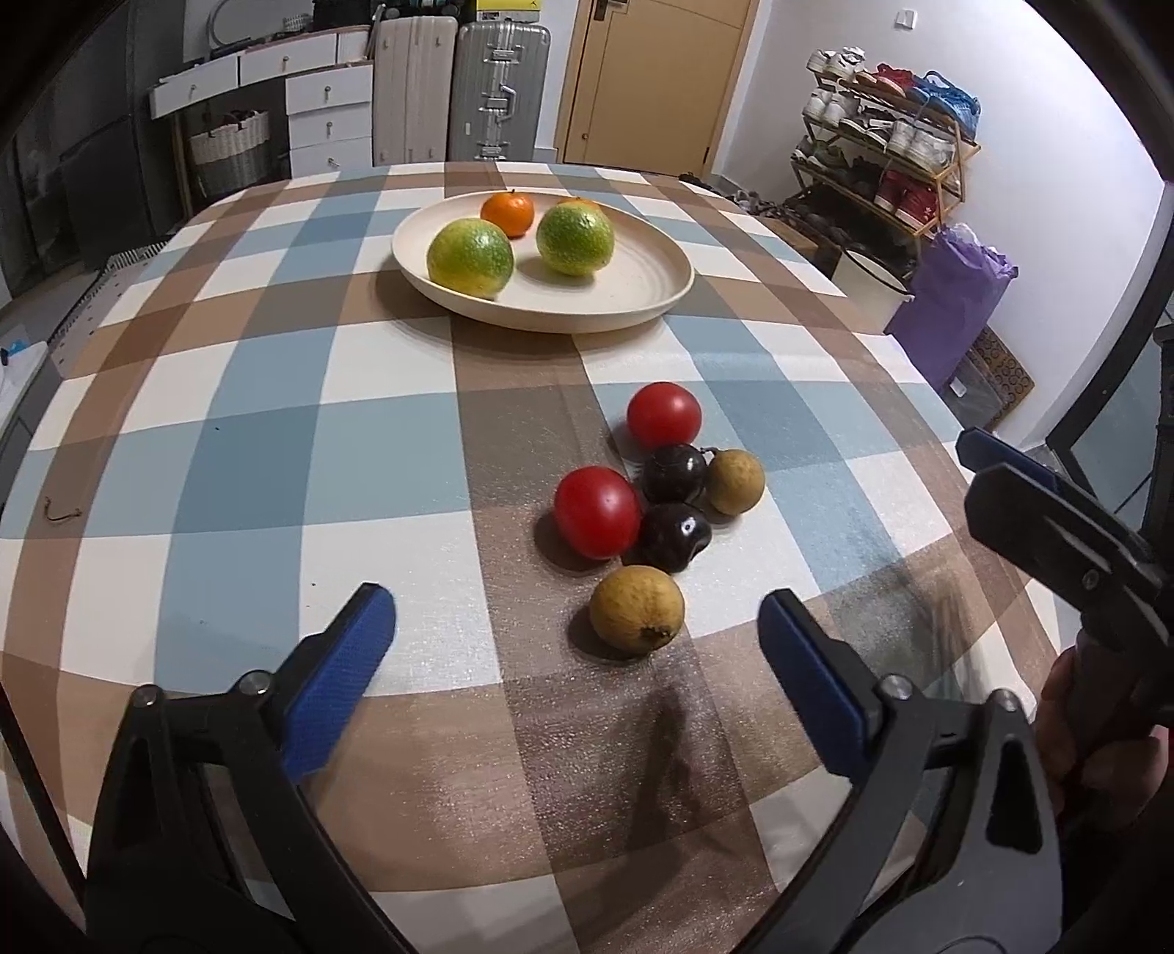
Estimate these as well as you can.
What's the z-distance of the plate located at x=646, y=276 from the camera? 30.0 cm
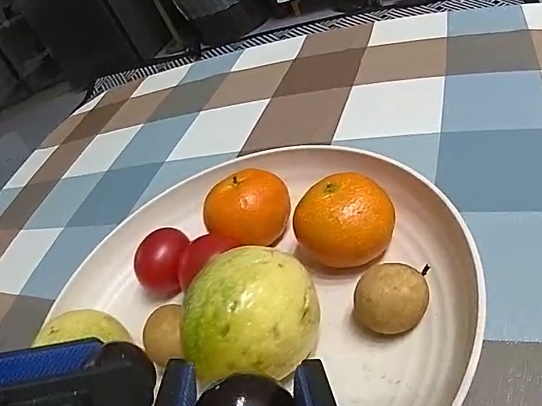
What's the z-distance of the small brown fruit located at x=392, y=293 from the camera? 16.0 cm
